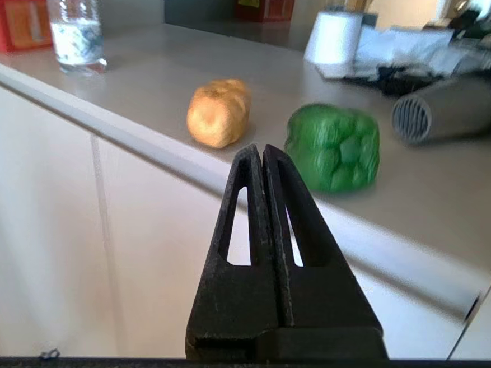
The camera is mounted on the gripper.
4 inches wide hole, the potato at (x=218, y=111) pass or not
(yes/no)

Yes.

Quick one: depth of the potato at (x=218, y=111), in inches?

14 inches.

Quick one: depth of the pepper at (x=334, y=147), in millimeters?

285 millimeters.

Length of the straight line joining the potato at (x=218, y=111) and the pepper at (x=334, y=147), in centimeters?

12 centimeters.

